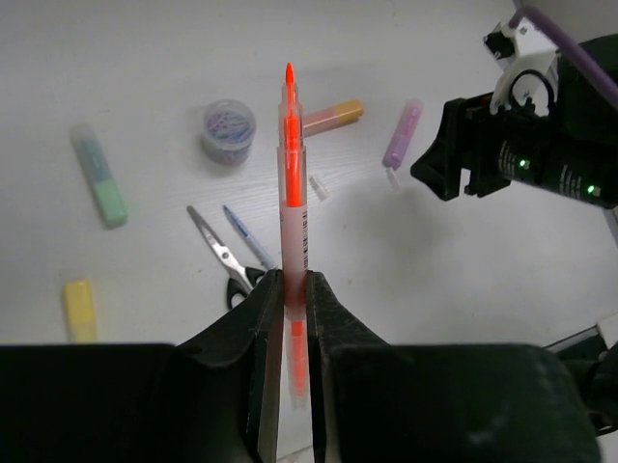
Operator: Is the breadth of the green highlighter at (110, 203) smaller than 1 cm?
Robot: no
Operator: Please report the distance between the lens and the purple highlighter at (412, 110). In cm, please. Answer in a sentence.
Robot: In this image, the depth of the purple highlighter at (412, 110) is roughly 54.2 cm.
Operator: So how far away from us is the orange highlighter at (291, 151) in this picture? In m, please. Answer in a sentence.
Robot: Along the camera's viewing axis, the orange highlighter at (291, 151) is 0.132 m out.
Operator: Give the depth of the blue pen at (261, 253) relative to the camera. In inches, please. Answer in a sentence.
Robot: The blue pen at (261, 253) is at a depth of 17.3 in.
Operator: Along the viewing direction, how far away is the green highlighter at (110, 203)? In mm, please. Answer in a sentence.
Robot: Looking through the camera, the green highlighter at (110, 203) is about 396 mm away.
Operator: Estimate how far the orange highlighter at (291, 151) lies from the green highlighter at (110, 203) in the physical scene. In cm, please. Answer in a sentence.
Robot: As the crow flies, the green highlighter at (110, 203) to the orange highlighter at (291, 151) is 33.4 cm.
